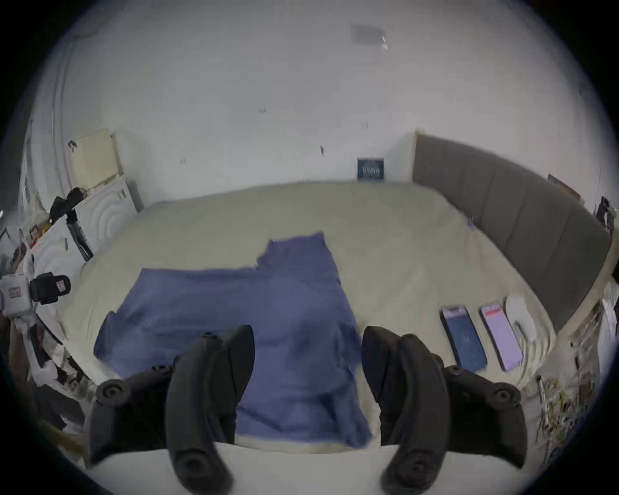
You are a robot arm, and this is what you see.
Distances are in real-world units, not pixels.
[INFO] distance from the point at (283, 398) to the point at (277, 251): 35.3 centimeters
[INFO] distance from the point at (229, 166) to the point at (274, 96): 53.4 centimeters
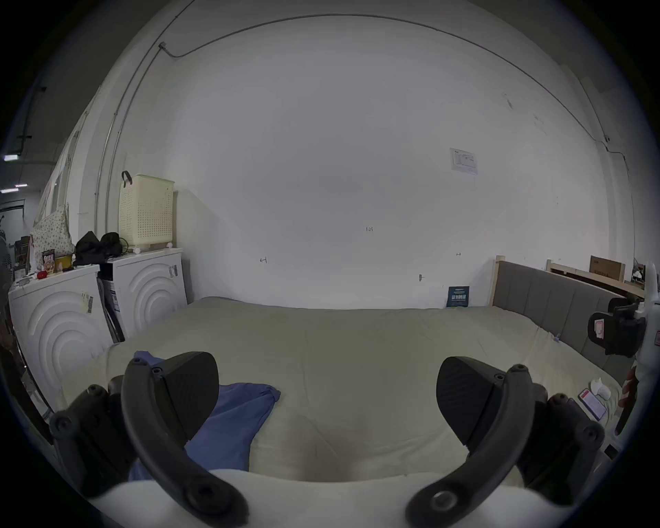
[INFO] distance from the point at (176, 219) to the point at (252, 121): 91.7 centimeters
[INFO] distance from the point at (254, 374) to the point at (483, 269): 144.4 centimeters
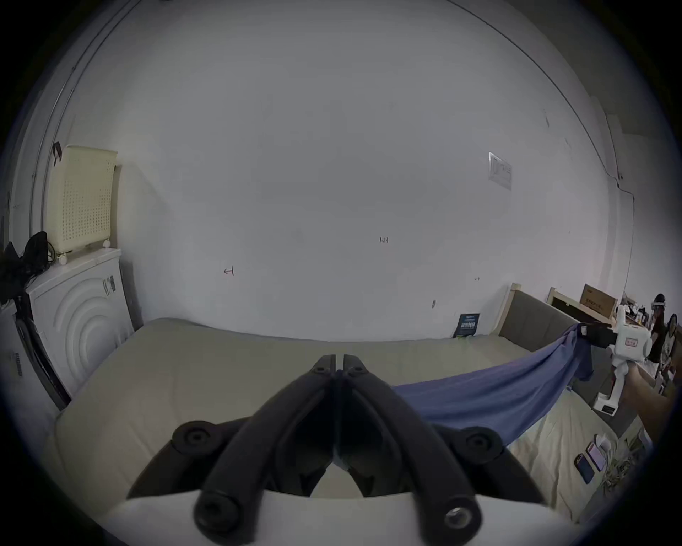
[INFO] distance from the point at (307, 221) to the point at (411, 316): 66.4 centimeters
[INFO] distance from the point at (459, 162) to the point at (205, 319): 143.2 centimeters
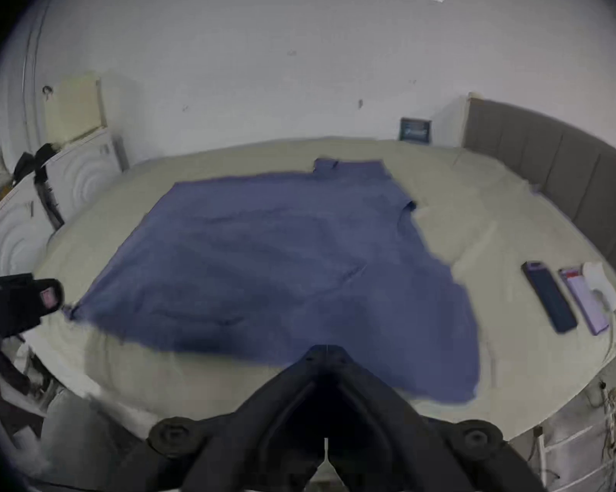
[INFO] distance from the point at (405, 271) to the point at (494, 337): 15.2 centimeters
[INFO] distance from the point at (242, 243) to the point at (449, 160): 76.8 centimeters
